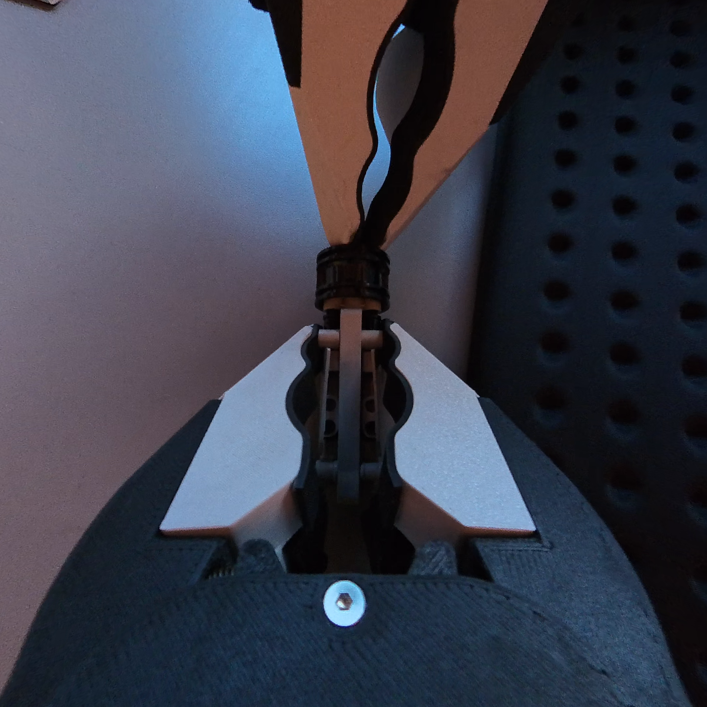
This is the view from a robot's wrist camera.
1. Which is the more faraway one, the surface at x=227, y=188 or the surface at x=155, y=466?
surface at x=227, y=188
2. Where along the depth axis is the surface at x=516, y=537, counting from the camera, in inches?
2.4
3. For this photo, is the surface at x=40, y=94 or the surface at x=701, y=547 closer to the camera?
surface at x=701, y=547
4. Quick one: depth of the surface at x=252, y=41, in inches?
8.4
